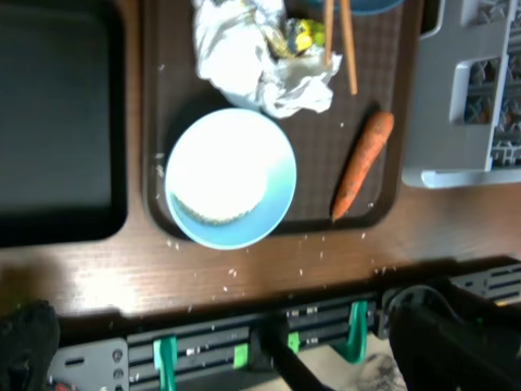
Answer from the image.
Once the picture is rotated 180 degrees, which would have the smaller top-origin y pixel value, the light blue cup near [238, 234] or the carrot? the light blue cup
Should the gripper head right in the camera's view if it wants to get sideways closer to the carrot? yes
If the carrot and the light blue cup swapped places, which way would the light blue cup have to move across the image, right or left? right
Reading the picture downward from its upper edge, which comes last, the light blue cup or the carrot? the light blue cup
